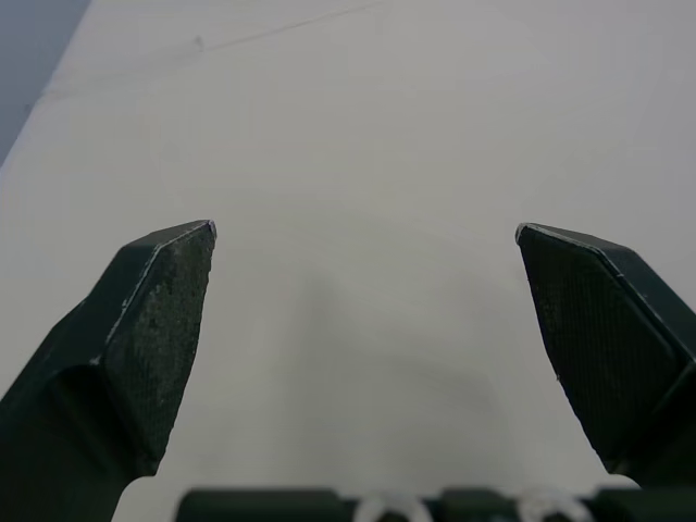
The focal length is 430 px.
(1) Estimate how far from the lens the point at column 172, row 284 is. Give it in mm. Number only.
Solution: 72
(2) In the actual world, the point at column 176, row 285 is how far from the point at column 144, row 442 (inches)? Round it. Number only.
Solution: 1
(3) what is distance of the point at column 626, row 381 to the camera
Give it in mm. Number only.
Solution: 63
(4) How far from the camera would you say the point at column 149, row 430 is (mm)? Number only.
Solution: 64
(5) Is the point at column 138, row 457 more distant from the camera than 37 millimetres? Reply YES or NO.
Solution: YES
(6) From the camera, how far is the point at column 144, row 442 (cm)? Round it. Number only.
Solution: 6
